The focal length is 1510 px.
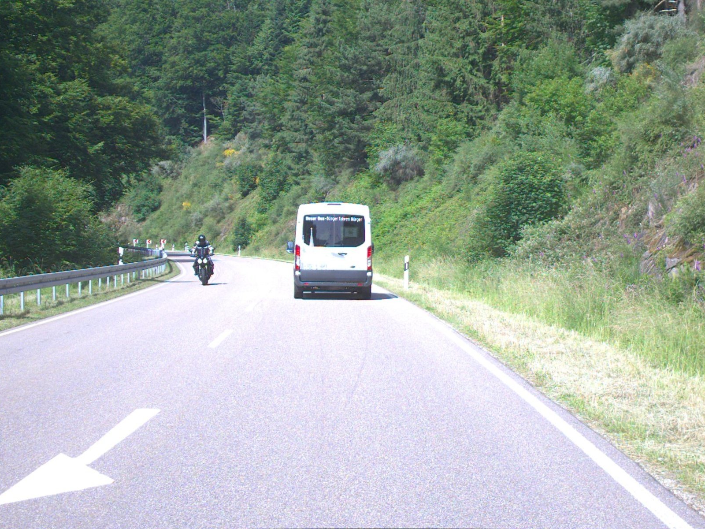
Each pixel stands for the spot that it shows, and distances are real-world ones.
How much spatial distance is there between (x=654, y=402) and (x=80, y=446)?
17.5ft

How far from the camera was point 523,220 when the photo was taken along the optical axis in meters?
51.6

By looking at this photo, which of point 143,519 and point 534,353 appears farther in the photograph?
point 534,353

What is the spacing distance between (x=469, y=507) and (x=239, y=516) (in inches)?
51.9

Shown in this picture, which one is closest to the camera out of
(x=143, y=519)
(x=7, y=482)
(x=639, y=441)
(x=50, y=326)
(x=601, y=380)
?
(x=143, y=519)

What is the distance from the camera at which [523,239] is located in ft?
169

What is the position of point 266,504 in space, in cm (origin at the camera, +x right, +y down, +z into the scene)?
(-49, 137, 868)

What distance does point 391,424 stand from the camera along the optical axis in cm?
1253

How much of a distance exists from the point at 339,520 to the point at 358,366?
9.76 m

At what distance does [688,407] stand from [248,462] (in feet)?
15.3

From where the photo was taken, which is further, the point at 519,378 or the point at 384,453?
the point at 519,378

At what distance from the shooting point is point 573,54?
2968 inches

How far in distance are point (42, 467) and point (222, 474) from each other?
1.25 m

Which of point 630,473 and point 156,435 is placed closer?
point 630,473

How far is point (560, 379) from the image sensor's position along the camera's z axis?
16.2 metres

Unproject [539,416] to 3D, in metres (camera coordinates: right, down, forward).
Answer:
(1.63, 1.32, 13.16)

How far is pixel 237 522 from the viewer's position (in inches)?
321

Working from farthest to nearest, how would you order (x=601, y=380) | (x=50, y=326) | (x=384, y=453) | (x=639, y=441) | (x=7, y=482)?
(x=50, y=326), (x=601, y=380), (x=639, y=441), (x=384, y=453), (x=7, y=482)

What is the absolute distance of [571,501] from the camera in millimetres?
8864

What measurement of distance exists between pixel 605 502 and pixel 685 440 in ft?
9.91

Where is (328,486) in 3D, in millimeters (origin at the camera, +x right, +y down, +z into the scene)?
(-153, 1375, 9410)

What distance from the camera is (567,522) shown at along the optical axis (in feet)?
27.0

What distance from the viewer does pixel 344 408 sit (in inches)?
541
